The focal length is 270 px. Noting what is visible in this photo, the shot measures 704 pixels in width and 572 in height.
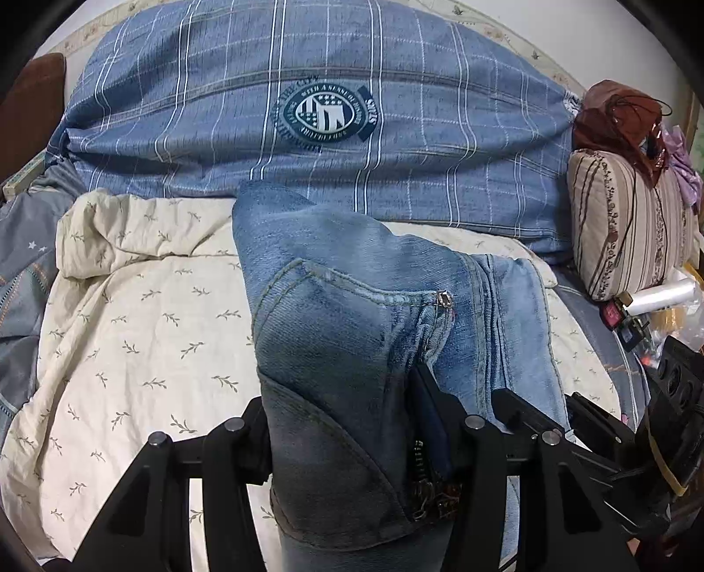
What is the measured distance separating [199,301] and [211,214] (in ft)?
0.492

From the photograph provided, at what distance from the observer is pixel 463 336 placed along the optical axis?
0.469 ft

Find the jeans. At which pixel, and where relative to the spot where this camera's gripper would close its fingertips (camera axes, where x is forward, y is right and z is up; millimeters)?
(352,317), offset (-17, 1, 29)

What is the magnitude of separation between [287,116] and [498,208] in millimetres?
387

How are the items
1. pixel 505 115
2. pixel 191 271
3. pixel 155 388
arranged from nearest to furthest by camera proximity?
pixel 155 388 → pixel 191 271 → pixel 505 115

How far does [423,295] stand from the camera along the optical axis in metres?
0.143

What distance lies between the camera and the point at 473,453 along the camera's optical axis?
65mm

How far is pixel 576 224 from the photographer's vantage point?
404 mm

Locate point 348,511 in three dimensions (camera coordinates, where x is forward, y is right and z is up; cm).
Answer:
(8.0, -0.1, -7.9)

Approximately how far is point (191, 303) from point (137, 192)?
244mm

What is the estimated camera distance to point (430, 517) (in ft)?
0.275

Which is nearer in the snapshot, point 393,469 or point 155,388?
point 393,469

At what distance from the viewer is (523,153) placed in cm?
39.7

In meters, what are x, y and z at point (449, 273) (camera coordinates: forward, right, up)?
(0.156, 0.060, 0.018)

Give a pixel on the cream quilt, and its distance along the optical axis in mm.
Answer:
[131,334], 215 mm

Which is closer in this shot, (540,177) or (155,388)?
(155,388)

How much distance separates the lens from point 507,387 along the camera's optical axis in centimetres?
14.6

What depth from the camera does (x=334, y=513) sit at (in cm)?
7.9
